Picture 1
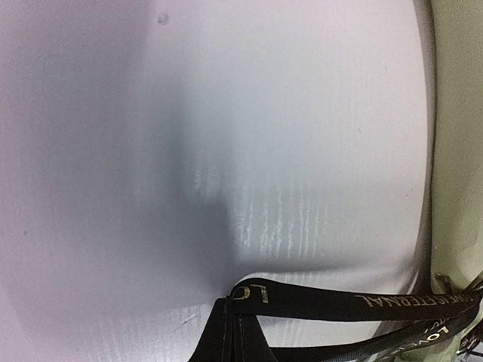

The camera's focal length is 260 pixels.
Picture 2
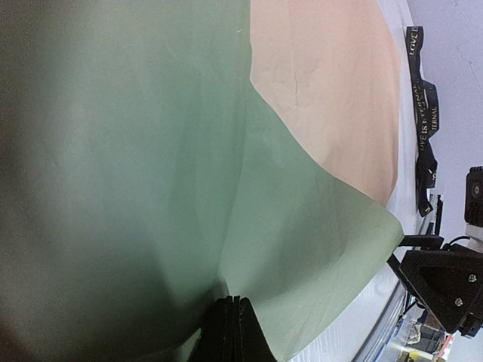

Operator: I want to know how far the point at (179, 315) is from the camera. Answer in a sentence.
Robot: Looking through the camera, the point at (179, 315) is about 8.1 centimetres away.
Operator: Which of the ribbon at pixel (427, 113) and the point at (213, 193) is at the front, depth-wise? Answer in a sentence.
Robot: Between the ribbon at pixel (427, 113) and the point at (213, 193), the one that comes first in depth is the point at (213, 193).
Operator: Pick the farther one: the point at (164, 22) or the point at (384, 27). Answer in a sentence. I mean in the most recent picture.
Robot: In terms of distance to the camera, between the point at (164, 22) and the point at (384, 27) the larger belongs to the point at (384, 27).
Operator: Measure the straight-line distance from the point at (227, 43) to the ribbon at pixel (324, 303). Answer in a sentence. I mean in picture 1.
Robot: Taking depth into account, the point at (227, 43) and the ribbon at pixel (324, 303) are 11.4 centimetres apart.
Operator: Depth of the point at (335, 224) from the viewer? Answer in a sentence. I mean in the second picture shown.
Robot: Along the camera's viewing axis, the point at (335, 224) is 14.4 centimetres out.
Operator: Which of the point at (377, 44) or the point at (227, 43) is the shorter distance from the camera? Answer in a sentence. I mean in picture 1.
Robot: Looking at the point at (377, 44) and the point at (227, 43), what sits nearer the lens is the point at (227, 43).
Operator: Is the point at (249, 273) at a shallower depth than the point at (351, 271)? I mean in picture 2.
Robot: yep
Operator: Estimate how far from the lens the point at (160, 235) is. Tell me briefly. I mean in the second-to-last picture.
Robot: The depth of the point at (160, 235) is 8.6 centimetres.
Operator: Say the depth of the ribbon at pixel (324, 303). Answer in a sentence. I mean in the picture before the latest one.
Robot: Along the camera's viewing axis, the ribbon at pixel (324, 303) is 10.1 centimetres out.
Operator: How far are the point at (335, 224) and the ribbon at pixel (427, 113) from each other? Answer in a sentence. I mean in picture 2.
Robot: The straight-line distance between the point at (335, 224) and the ribbon at pixel (427, 113) is 31.6 centimetres.
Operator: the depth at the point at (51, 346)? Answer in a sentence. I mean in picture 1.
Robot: The photo places the point at (51, 346) at a depth of 7.7 centimetres.
